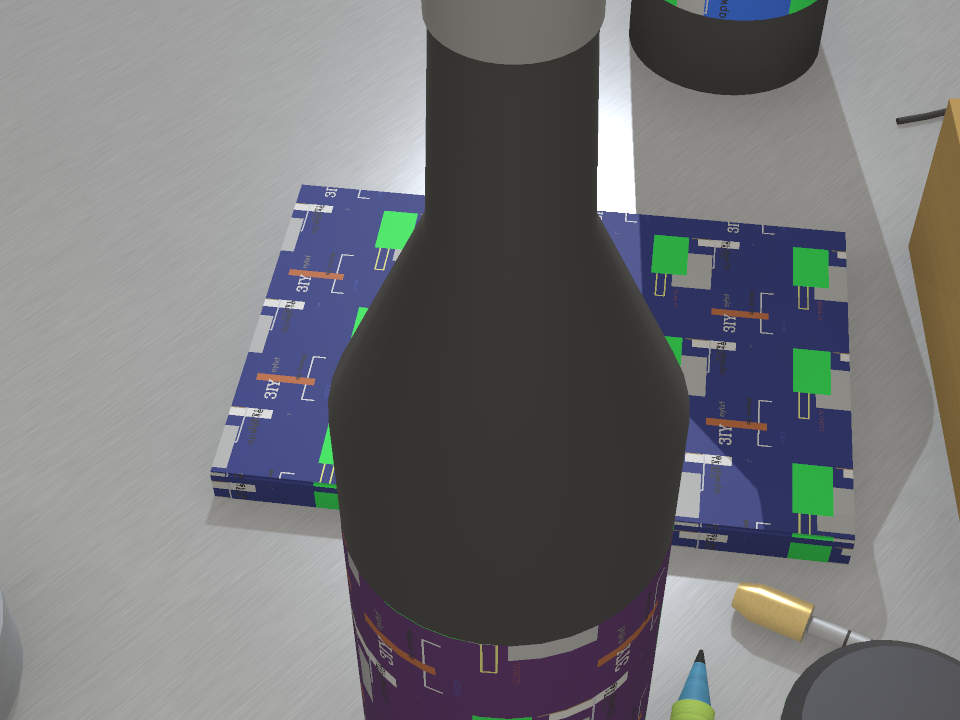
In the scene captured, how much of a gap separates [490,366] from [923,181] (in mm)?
415

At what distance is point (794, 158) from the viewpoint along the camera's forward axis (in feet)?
2.161

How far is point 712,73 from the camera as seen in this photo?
68.0 cm

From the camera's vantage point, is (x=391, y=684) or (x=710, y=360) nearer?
(x=391, y=684)

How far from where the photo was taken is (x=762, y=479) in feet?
1.730

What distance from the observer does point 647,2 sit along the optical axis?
0.680 meters

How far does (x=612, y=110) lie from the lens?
681 mm

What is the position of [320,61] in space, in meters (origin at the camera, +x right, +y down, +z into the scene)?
(-0.073, -0.136, 0.706)

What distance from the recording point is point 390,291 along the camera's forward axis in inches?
11.75

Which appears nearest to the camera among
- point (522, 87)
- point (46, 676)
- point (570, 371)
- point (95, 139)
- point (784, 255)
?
point (522, 87)

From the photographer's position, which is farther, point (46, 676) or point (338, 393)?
point (46, 676)

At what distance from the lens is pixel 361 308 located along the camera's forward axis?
0.582m

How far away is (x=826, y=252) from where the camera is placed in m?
0.601

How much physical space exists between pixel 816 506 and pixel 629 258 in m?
0.132

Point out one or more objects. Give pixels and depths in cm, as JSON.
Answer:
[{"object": "plug", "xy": [788, 615], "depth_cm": 49.3}]

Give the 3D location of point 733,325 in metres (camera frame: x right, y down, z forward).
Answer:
(0.094, -0.013, 0.575)

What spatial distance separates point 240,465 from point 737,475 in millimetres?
171
